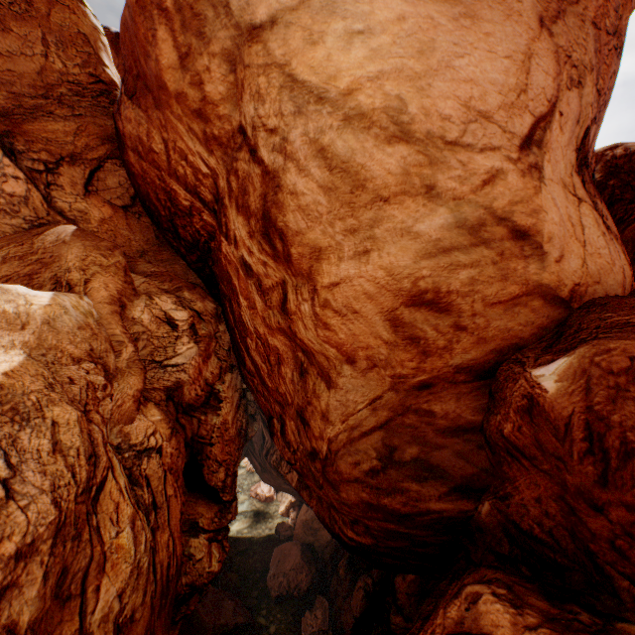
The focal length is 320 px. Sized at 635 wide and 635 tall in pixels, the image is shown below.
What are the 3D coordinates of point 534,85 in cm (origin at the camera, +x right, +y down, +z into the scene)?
(553, -591, 809)

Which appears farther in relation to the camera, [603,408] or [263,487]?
[263,487]

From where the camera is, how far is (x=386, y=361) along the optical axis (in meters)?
8.90

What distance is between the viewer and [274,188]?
27.5 feet

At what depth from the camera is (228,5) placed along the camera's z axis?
7902 mm

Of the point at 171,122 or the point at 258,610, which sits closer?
the point at 171,122

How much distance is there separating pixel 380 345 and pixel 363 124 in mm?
5355

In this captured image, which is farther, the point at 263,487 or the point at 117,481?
the point at 263,487

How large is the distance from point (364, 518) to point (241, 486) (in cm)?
3023

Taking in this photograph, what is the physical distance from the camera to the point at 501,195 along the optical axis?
7.73m

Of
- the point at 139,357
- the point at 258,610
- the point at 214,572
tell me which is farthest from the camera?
the point at 258,610

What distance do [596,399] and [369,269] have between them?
5.45 metres

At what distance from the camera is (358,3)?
709 centimetres

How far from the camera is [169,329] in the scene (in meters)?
12.2

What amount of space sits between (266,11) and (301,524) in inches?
1215

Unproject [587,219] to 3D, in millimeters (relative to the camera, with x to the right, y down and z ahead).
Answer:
(7817, -2826, 9180)

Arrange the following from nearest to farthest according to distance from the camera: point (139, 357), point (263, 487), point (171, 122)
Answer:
point (139, 357) → point (171, 122) → point (263, 487)

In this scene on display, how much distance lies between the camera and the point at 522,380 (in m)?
7.93

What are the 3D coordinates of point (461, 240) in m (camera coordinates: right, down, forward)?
(3.53, -1.88, 7.75)

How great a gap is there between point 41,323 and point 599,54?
1765 centimetres

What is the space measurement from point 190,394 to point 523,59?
570 inches

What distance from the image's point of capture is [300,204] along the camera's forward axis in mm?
8047

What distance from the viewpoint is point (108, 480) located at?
7566 millimetres
